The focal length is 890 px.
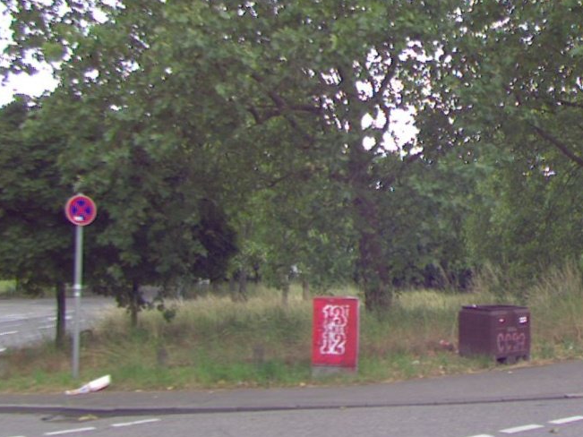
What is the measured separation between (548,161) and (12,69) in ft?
59.7

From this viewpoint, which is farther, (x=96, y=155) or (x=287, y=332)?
(x=287, y=332)

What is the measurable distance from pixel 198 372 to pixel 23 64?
7.94 meters

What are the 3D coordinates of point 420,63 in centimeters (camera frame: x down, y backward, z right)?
(-236, -1393, 206)

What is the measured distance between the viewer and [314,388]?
10.9 metres

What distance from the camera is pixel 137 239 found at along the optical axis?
1795 centimetres

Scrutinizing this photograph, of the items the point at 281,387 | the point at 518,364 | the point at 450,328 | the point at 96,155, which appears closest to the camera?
the point at 281,387

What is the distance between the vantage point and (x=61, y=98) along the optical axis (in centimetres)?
1468

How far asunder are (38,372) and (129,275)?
5.12 metres

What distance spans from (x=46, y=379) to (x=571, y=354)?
7.68 metres

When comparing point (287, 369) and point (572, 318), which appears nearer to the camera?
point (287, 369)

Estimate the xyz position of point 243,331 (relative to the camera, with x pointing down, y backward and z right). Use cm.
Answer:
(169, -1390, -71)

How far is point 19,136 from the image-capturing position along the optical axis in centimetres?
1676

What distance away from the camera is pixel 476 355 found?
12105mm

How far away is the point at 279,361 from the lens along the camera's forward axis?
1213cm

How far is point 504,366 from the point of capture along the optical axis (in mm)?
11780

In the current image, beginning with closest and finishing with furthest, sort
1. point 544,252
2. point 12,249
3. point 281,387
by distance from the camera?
point 281,387, point 12,249, point 544,252

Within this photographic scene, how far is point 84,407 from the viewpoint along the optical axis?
430 inches

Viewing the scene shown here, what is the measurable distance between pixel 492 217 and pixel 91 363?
4804 cm

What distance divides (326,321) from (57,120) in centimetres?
539

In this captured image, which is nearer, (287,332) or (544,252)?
(287,332)

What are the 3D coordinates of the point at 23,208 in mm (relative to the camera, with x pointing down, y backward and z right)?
(-173, -18568, -5222)

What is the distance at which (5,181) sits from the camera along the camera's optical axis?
651 inches
